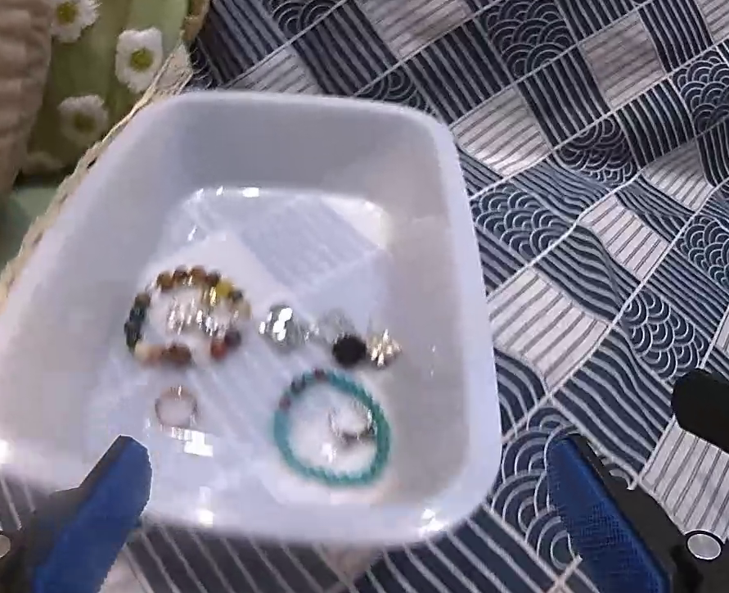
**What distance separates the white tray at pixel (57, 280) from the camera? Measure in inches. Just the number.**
8.0

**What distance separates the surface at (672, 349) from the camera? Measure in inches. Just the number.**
11.7

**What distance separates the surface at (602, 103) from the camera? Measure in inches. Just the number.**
16.1

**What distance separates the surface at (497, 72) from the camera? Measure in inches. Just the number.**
15.8

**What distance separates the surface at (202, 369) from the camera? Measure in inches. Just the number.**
9.9

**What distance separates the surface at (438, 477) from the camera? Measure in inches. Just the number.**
7.0

